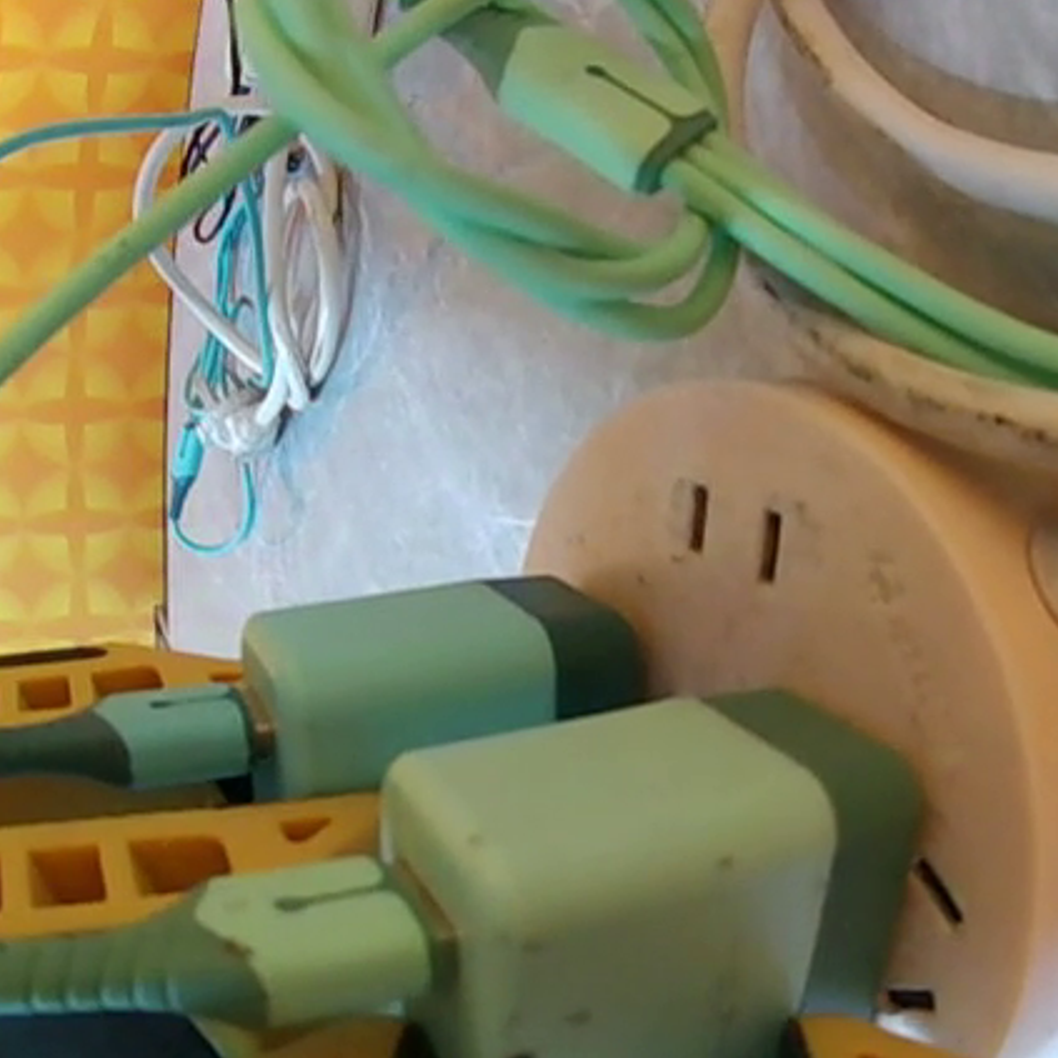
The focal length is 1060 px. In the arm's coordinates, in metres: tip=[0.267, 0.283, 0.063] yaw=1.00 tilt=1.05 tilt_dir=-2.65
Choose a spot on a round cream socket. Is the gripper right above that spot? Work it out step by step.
Round cream socket: at (794, 546)
Spot straight below the gripper: (626, 1025)
Gap right in the image ≈ -0.008 m (measured parallel to the ground, though from here the point appears right of the landing spot)
Gap up in the image ≈ 0.044 m
Image right, in the arm's axes = (cos(yaw), sin(yaw)) = (cos(1.00), sin(1.00)) = (0.540, 0.841)
Image up, in the arm's axes = (-sin(yaw), cos(yaw)) = (-0.841, 0.540)
Move = gap right × image right + gap up × image up = -0.008 × (0.540, 0.841) + 0.044 × (-0.841, 0.540) = (-0.041, 0.017) m
Target = tip + move = (0.267, 0.283) + (-0.041, 0.017) = (0.226, 0.300) m
Length of the move = √((-0.041)² + 0.017²) = 0.044 m
Lined up (within 0.02 m)? 0.044 ≥ 0.02, so no
